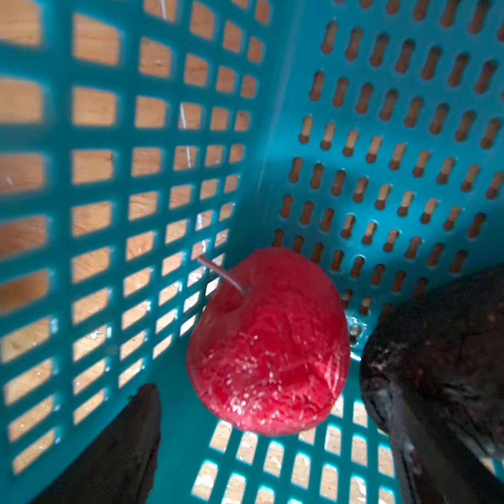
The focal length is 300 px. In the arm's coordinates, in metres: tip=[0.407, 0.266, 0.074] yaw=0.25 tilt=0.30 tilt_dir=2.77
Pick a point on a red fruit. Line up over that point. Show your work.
Red fruit: pixel (269, 341)
Spot straight below the gripper: (272, 397)
Gap right in the picture ≈ -0.001 m
Gap up in the picture ≈ 0.017 m
Picture right, in the arm's axes = (cos(yaw), sin(yaw)) = (cos(0.25), sin(0.25)) = (0.969, 0.247)
Picture up, in the arm's axes = (-sin(yaw), cos(yaw)) = (-0.247, 0.969)
Move = gap right * picture right + gap up * picture up = -0.001 * (0.969, 0.247) + 0.017 * (-0.247, 0.969) = (-0.005, 0.016) m
Target = tip + move = (0.407, 0.266) + (-0.005, 0.016) = (0.402, 0.282) m
Length of the move = sqrt((-0.005)^2 + 0.016^2) = 0.017 m
Lined up before the move (within 0.02 m)? 0.017 < 0.02, so yes
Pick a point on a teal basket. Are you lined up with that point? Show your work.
Teal basket: pixel (428, 122)
Spot straight below the gripper: (272, 397)
Gap right in the picture ≈ 0.046 m
Gap up in the picture ≈ 0.077 m
Picture right, in the arm's axes = (cos(yaw), sin(yaw)) = (cos(0.25), sin(0.25)) = (0.969, 0.247)
Picture up, in the arm's axes = (-sin(yaw), cos(yaw)) = (-0.247, 0.969)
Move = gap right * picture right + gap up * picture up = 0.046 * (0.969, 0.247) + 0.077 * (-0.247, 0.969) = (0.026, 0.086) m
Target = tip + move = (0.407, 0.266) + (0.026, 0.086) = (0.433, 0.352) m
Length of the move = sqrt(0.026^2 + 0.086^2) = 0.090 m
Lined up (within 0.02 m)? 0.090 >= 0.02, so no
